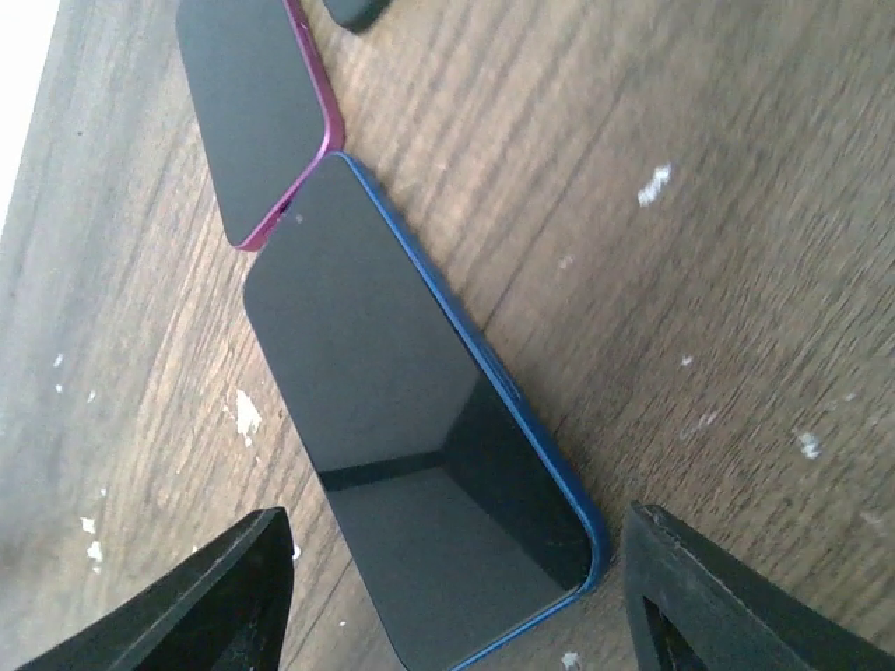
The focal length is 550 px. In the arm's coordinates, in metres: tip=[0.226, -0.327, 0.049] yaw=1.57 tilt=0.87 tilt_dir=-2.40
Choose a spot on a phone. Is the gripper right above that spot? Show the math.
Phone: at (473, 531)
Going straight down, the gripper lands at: (547, 516)
Offset right in the picture ≈ -0.020 m
Offset up in the picture ≈ -0.005 m
Picture right, in the arm's axes = (cos(yaw), sin(yaw)) = (cos(1.57), sin(1.57)) = (0.001, 1.000)
Picture up, in the arm's axes = (-sin(yaw), cos(yaw)) = (-1.000, 0.001)
Move = offset right × picture right + offset up × picture up = -0.020 × (0.001, 1.000) + (-0.005) × (-1.000, 0.001) = (0.005, -0.020) m
Target = tip + move = (0.226, -0.327) + (0.005, -0.020) = (0.231, -0.347) m
Length of the move = √(0.005² + (-0.020)²) = 0.021 m
Lined up (within 0.02 m)? 0.021 ≥ 0.02, so no
